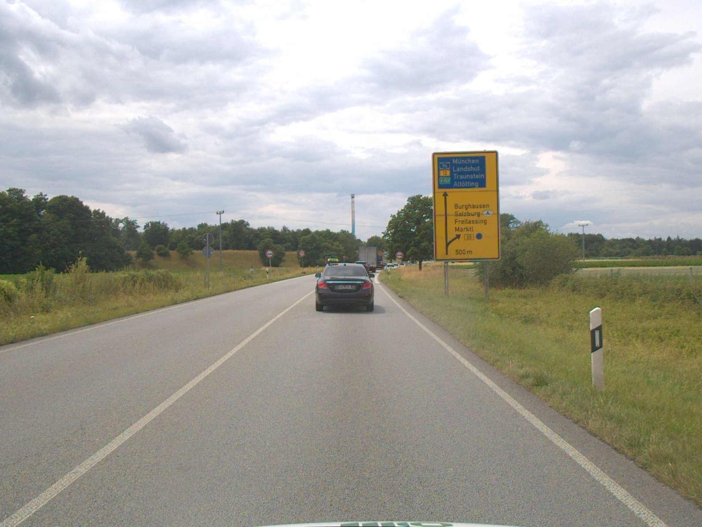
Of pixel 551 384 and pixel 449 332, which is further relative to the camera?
pixel 449 332

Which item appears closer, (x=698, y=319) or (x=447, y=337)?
(x=447, y=337)

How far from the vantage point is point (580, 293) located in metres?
30.3

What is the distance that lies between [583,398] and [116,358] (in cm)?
735

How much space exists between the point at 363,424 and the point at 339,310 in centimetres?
1606

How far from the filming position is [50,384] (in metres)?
8.99

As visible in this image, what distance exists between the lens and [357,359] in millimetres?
11453

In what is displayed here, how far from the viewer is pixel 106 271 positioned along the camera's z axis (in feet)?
118

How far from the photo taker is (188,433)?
253 inches

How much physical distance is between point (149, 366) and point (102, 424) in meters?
3.85

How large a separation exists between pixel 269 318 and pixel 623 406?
1364 cm

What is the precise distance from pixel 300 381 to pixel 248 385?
73 centimetres

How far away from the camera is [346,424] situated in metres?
6.79

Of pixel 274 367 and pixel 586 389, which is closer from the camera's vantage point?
pixel 586 389

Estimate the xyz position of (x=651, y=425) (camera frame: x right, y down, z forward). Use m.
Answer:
(2.75, 1.41, 6.45)

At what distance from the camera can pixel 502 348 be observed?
38.4ft

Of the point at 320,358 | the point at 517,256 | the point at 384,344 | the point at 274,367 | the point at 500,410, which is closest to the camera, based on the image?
the point at 500,410

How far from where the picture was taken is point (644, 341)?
15.3 metres

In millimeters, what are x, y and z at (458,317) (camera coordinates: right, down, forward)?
(2869, 1370, 18884)

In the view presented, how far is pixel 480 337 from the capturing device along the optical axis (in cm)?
1361

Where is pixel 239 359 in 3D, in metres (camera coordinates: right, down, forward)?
(-1.80, 1.47, 11.45)

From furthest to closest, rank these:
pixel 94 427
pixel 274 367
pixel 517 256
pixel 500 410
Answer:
pixel 517 256 > pixel 274 367 > pixel 500 410 > pixel 94 427

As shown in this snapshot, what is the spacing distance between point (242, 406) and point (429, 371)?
3.43 meters
